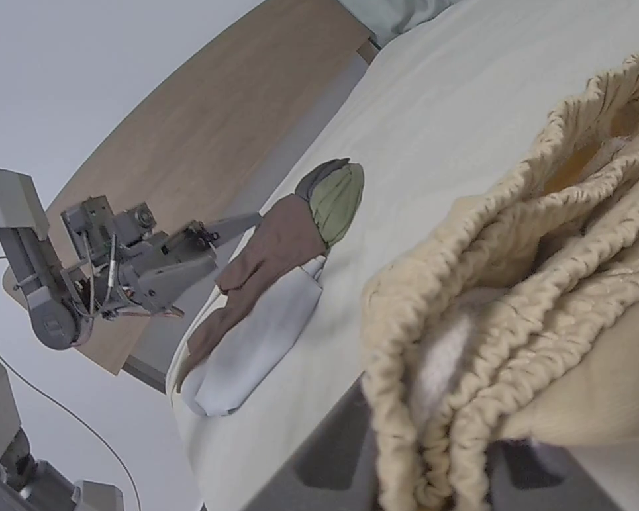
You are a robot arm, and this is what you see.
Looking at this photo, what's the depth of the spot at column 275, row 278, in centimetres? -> Around 54.1 centimetres.
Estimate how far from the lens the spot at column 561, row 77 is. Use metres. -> Around 0.290 metres.
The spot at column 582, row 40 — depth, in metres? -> Around 0.286 metres.
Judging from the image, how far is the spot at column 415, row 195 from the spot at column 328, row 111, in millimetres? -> Around 906 millimetres.
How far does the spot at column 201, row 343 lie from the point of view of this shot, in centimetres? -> Around 61.2 centimetres.
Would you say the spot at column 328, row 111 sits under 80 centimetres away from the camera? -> Nope.
